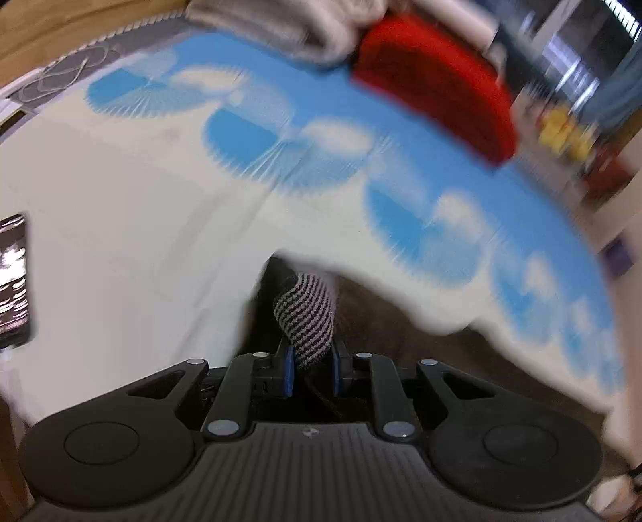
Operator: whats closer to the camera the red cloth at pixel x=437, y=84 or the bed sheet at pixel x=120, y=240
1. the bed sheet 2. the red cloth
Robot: 1
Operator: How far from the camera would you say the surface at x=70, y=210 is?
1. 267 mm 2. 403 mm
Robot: 1
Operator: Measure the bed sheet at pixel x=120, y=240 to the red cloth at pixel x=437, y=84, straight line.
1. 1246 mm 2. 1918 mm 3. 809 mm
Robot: 3
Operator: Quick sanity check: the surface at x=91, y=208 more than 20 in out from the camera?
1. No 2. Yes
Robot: 1
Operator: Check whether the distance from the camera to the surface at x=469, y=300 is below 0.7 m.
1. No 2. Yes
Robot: 2
